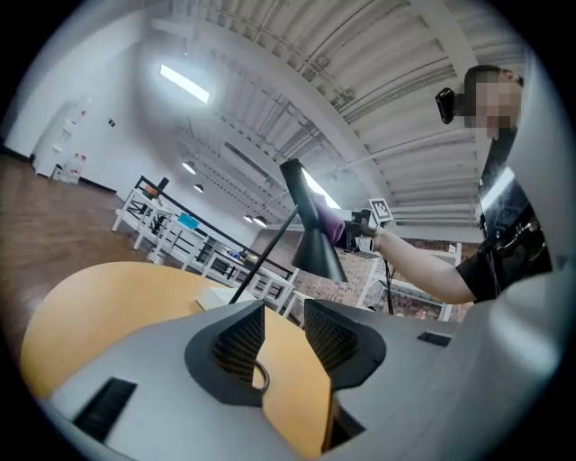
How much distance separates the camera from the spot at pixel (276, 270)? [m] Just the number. 4.27
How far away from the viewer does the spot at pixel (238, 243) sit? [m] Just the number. 3.00
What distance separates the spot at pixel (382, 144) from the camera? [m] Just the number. 1.47
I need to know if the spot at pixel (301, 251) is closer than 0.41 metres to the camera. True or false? True.
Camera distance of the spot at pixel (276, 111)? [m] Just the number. 1.79
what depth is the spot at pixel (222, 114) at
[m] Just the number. 2.25
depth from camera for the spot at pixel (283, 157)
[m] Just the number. 2.73
